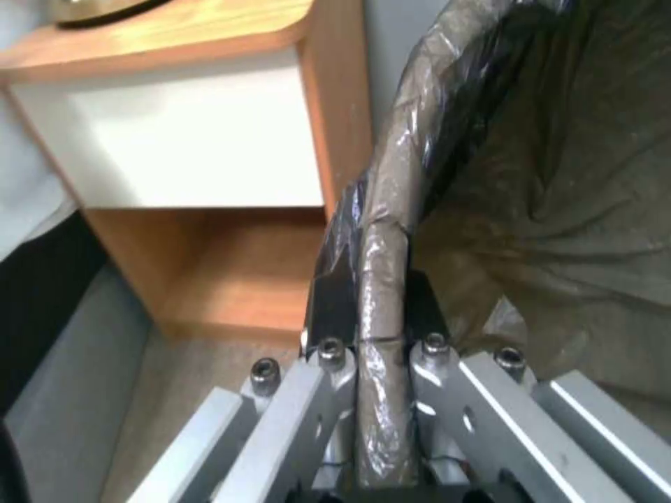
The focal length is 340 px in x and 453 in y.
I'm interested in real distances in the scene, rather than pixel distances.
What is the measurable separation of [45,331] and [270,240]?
0.388m

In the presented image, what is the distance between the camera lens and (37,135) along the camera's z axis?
0.394m

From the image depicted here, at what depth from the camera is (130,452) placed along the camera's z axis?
60.3 centimetres

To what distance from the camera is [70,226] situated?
48.0cm

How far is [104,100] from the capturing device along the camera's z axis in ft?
1.229

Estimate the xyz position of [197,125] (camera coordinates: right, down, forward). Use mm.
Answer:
(-157, -112, 391)

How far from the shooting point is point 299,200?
44.1cm

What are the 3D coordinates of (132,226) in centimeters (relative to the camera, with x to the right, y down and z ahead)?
(-35.4, -3.8, 59.6)

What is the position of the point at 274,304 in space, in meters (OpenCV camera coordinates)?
(-0.111, 0.070, 0.639)

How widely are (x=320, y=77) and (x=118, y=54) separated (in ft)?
0.640

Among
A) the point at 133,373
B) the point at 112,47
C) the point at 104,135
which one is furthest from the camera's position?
the point at 133,373

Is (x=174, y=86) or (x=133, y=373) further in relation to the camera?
(x=133, y=373)

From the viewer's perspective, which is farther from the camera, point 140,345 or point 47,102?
point 140,345

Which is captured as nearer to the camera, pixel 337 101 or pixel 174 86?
pixel 174 86

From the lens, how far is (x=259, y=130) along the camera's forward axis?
1.280ft

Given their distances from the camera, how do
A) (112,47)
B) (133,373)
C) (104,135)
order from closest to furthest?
(112,47) → (104,135) → (133,373)

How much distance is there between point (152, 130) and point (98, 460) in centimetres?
41.5

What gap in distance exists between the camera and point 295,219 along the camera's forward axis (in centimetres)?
74.8

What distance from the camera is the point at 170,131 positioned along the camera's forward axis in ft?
1.307

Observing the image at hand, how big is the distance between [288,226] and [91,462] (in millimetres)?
454

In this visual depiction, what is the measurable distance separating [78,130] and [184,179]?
120mm

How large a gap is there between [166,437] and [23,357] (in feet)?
0.859

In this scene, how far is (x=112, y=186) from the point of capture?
0.452 metres
